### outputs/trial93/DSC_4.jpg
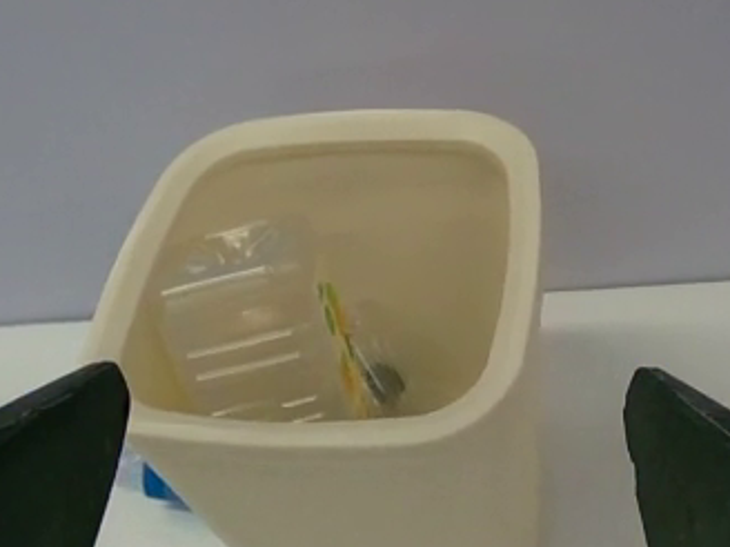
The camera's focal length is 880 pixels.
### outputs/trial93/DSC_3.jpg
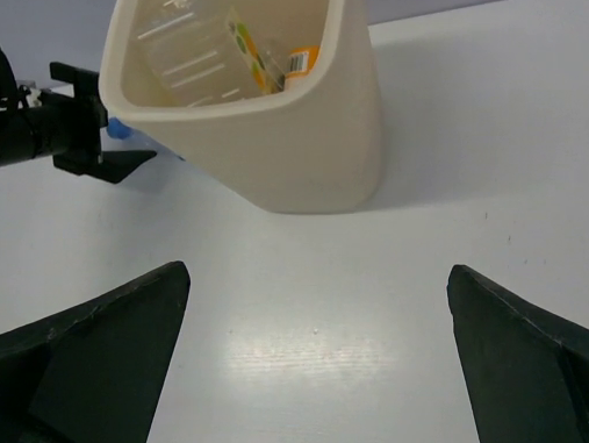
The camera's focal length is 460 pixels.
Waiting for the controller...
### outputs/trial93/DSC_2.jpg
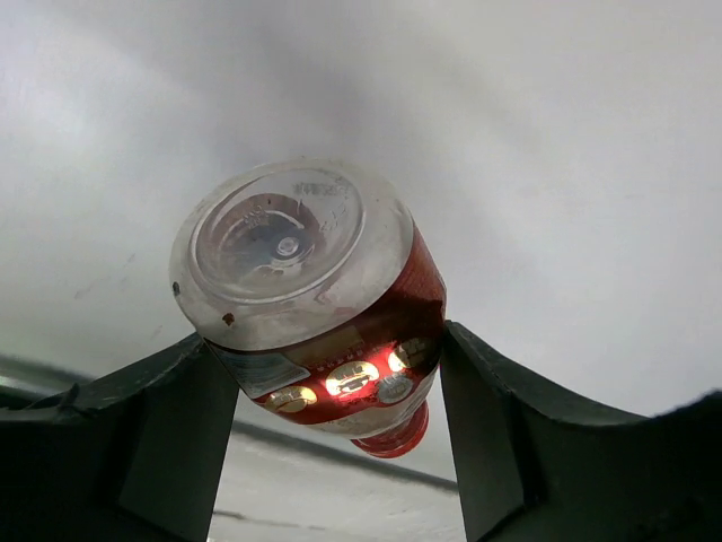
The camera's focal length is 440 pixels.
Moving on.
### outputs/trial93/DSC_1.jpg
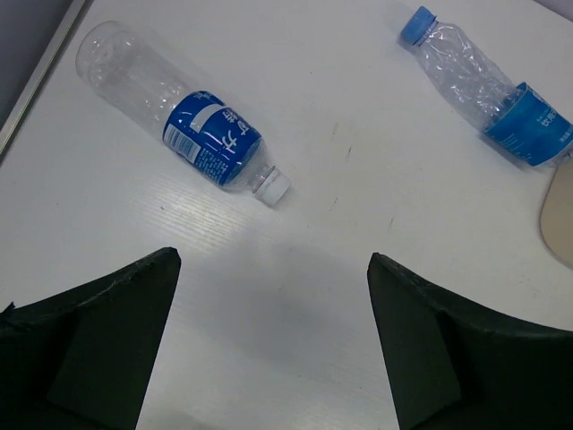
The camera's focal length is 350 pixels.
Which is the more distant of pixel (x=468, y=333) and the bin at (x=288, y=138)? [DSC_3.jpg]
bin at (x=288, y=138)

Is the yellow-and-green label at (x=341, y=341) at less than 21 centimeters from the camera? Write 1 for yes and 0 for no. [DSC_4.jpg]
0

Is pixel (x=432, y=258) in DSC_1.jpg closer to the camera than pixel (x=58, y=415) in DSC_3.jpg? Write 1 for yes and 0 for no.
0

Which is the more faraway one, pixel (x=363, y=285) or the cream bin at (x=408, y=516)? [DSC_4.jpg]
pixel (x=363, y=285)

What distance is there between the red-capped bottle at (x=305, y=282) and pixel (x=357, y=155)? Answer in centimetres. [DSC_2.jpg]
12.3

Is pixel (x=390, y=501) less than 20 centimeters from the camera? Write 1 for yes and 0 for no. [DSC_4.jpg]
0

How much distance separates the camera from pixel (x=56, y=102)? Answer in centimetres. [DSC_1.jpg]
33.3

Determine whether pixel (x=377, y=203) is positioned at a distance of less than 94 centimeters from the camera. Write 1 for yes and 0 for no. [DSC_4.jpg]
1

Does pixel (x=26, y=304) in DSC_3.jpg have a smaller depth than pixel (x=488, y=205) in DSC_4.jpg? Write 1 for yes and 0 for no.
0

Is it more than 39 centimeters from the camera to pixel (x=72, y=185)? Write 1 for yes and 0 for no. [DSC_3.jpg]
1

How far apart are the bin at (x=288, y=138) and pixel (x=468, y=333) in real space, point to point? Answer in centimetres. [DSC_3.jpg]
25.8

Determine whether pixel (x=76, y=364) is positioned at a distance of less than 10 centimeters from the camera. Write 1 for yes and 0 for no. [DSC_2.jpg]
0

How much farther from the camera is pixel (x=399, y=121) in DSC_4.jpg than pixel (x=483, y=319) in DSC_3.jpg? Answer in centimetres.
36.2

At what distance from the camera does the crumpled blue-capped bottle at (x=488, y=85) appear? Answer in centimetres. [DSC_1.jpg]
36.2

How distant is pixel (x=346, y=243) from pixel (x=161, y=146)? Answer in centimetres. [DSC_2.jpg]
12.7

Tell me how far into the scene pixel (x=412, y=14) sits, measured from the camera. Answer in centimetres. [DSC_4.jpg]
52.8

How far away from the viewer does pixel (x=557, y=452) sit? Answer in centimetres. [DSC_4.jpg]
60.9

